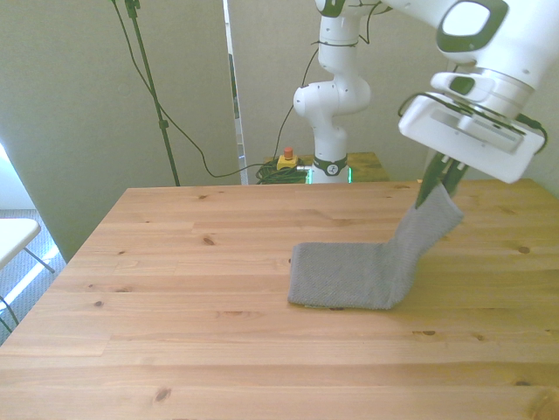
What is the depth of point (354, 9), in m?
0.804
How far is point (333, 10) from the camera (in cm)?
79.4
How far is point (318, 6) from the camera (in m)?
0.808
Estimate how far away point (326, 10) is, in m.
0.799
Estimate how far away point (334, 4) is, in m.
0.780
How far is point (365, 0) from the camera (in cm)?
78.9
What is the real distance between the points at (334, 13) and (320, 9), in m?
0.033
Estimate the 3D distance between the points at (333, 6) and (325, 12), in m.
0.026
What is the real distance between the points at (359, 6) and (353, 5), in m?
0.017
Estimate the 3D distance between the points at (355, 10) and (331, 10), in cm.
6.0
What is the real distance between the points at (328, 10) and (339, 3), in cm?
3.0
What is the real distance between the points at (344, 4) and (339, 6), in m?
0.013
